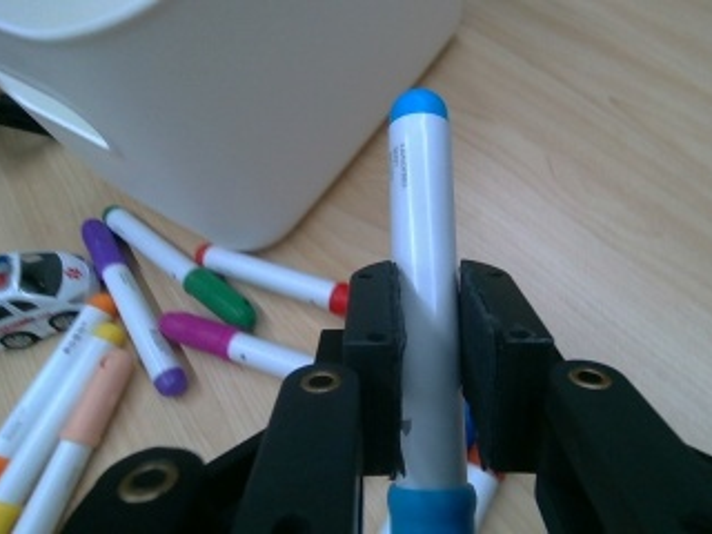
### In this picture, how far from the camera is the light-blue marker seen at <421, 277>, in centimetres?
Roughly 9.7 cm

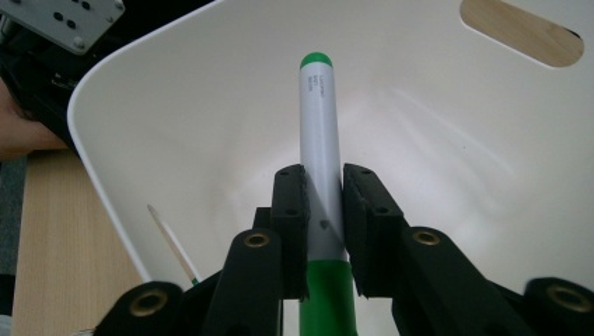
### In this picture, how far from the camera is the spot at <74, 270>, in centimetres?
Roughly 23.2 cm

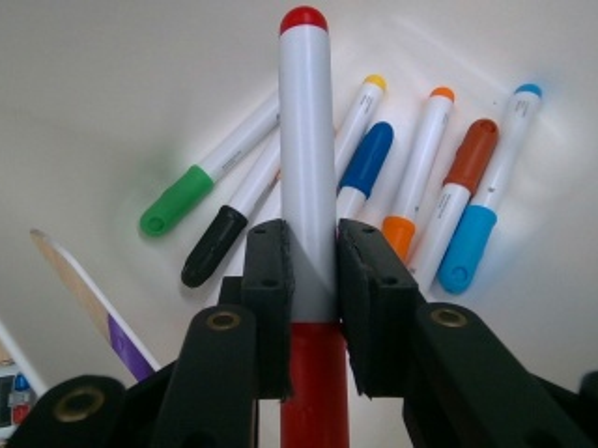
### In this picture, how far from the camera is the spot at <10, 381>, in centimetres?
Roughly 17.2 cm

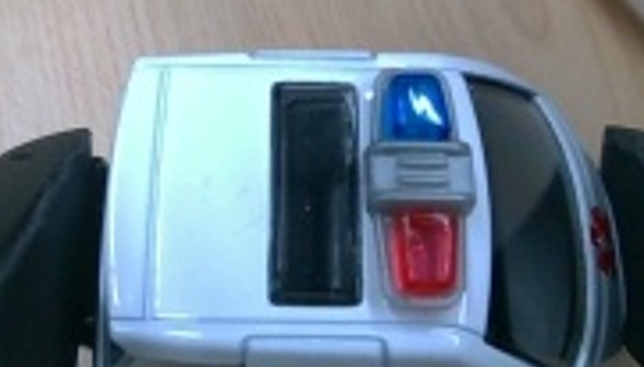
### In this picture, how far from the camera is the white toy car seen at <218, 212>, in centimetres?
Roughly 8.3 cm

